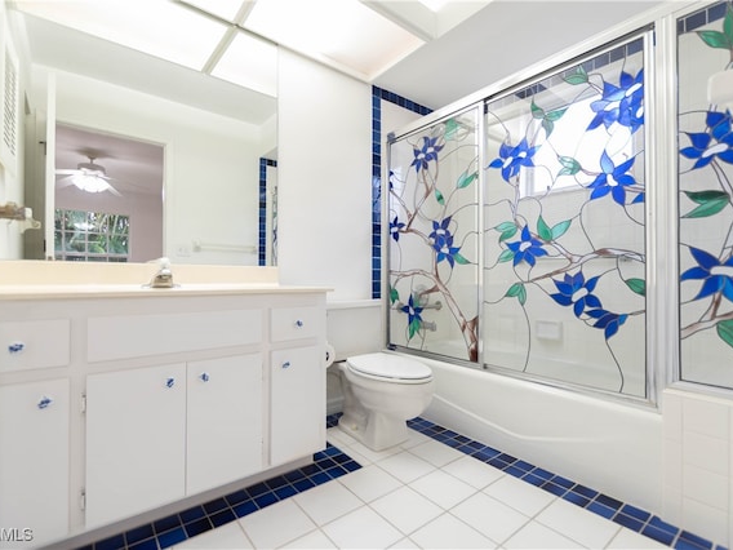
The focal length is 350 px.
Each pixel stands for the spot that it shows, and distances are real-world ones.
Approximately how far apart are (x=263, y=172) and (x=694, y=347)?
2094 millimetres

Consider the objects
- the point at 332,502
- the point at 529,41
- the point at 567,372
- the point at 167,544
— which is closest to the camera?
the point at 167,544

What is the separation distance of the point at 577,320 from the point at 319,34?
2107mm

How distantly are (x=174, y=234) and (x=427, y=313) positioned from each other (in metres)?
1.59

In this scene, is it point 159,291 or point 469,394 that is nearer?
point 159,291

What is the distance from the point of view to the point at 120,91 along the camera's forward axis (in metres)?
1.57

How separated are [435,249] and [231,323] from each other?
1.44m

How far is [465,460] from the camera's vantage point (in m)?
1.70

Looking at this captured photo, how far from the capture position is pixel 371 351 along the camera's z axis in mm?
2434

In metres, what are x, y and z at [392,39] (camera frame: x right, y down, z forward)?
(0.15, -1.40, 2.09)

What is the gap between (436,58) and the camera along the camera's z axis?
85.1 inches

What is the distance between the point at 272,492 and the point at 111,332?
2.93 ft

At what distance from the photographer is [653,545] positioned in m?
1.17

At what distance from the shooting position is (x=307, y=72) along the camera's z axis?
2.17m

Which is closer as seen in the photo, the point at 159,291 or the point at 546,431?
the point at 159,291

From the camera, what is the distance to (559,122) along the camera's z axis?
5.71 feet

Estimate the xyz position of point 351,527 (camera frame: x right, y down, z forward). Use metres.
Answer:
(-0.05, 0.89, 1.24)

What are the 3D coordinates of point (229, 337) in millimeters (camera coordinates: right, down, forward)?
(-534, 243, 1342)

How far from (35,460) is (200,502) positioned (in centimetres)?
60

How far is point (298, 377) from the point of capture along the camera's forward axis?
154cm

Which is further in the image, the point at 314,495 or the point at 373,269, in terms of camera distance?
the point at 373,269

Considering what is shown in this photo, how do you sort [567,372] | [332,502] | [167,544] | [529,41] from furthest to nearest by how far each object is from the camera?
[529,41]
[567,372]
[332,502]
[167,544]

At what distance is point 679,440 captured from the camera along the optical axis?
1257 millimetres
